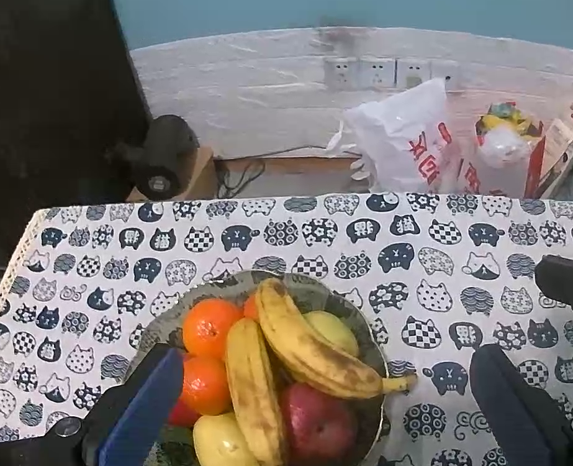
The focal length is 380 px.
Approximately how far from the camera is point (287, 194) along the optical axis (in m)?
1.044

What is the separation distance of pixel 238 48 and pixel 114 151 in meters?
0.392

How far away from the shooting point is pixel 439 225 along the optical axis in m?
0.428

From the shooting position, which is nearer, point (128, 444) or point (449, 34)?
point (128, 444)

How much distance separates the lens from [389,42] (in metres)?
0.780

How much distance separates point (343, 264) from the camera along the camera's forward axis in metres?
0.425

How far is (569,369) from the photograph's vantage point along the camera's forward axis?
0.304 meters

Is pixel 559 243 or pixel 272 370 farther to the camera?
pixel 559 243

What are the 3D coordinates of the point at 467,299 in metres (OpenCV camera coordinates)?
(0.191, 0.070, 0.369)

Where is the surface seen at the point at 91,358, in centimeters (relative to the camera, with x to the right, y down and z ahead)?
(-23.8, 14.7, 39.9)

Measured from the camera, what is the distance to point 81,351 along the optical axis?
1.330 feet

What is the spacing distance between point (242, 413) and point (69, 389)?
10.73 inches

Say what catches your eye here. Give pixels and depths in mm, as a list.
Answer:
- red apple (321, 424): 255 mm
- yellow-green pear-like fruit (225, 452): 257 mm

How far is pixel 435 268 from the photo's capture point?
388 mm

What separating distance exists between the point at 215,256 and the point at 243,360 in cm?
21.7

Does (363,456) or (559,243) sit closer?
(363,456)

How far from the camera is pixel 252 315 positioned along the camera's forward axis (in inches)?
13.46

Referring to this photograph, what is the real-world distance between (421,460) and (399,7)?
83.4 centimetres
